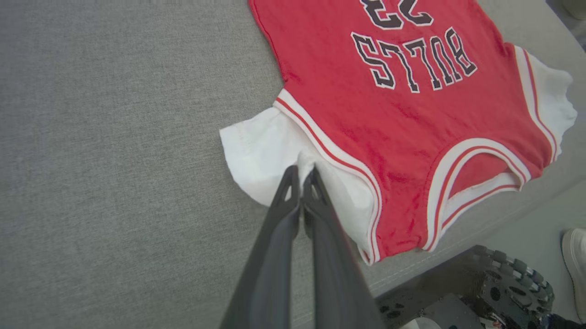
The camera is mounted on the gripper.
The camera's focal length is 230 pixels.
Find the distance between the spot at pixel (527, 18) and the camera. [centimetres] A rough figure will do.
36 centimetres.
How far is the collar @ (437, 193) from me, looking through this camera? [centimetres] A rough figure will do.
20 centimetres.
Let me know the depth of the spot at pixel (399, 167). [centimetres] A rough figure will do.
19 centimetres.
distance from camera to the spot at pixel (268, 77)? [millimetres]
194 millimetres.
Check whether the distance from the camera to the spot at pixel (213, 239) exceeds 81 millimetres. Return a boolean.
True
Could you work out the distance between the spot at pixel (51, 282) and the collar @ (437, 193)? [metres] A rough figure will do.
0.29 metres.
